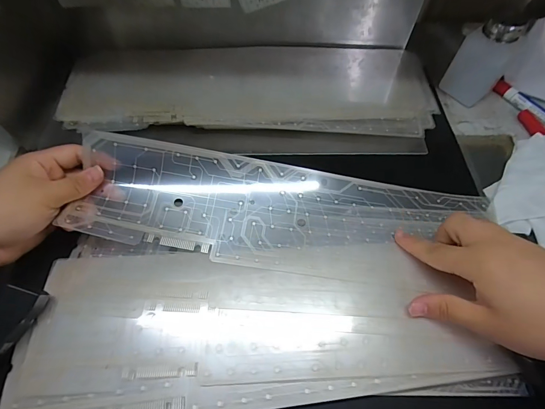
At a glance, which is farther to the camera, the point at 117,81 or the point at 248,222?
the point at 117,81

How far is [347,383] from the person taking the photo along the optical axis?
25.7 cm

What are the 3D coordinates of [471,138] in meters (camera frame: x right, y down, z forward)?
(0.246, -0.082, 0.403)

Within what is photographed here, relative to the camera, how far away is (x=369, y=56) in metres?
0.439

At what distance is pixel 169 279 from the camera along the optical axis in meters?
0.298

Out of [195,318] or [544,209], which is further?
[544,209]

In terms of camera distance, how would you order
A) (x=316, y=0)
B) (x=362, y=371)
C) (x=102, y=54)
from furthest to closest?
(x=102, y=54)
(x=316, y=0)
(x=362, y=371)

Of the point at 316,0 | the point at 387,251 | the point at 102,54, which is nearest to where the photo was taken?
the point at 387,251

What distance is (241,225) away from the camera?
1.054 feet

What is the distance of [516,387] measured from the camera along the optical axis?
26.4 cm

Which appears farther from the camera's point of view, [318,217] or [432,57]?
[432,57]

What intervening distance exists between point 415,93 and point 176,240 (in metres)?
0.333

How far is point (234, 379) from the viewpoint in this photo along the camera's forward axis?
257 millimetres

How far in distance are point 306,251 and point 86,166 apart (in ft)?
0.754

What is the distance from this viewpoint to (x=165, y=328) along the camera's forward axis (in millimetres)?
276

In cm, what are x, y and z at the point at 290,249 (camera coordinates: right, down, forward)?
(1.7, 4.3, 31.1)

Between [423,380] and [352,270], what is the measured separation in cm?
10.2

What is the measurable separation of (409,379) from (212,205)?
0.753 ft

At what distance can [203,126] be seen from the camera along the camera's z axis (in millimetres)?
387

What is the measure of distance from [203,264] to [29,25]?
0.362 metres

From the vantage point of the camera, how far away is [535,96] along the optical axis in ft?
1.408

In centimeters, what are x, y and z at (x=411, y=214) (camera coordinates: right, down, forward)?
(14.3, 1.0, 33.6)

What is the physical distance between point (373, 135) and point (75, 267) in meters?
0.341
